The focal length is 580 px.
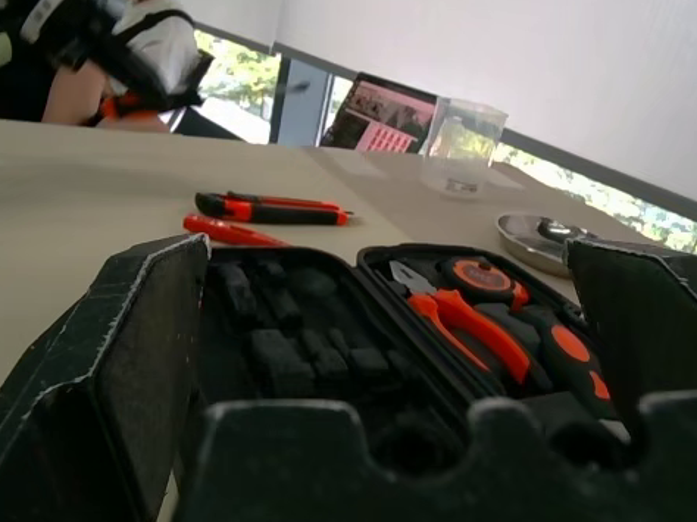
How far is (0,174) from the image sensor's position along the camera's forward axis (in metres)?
0.471

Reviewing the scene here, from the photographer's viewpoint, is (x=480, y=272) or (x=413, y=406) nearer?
(x=413, y=406)

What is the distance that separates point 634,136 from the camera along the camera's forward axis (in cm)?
88.7

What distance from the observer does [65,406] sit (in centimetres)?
5.8

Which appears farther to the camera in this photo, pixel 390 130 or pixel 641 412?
pixel 390 130

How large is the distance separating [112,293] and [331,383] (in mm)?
235

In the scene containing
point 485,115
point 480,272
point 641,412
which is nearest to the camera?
point 641,412

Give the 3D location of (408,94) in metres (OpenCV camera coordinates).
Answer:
(0.114, -0.315, 1.085)

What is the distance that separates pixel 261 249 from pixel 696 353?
346mm

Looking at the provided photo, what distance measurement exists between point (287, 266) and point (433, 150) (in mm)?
378

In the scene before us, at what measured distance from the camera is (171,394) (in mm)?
78

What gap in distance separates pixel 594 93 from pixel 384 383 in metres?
0.807

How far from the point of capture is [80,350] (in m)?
0.061

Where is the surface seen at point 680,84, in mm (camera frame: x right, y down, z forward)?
(489, -260, 836)

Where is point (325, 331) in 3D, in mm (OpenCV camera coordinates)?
(-13, 41, 343)

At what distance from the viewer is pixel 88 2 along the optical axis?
16.44 inches

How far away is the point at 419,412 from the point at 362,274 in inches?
4.73

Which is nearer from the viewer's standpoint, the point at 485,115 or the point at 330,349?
the point at 330,349

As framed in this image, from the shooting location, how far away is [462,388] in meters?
0.296

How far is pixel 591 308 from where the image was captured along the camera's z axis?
96 mm

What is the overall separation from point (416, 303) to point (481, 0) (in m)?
0.922

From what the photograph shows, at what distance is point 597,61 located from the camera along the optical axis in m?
0.925

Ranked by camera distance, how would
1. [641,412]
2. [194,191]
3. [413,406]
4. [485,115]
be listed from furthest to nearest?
[485,115], [194,191], [413,406], [641,412]
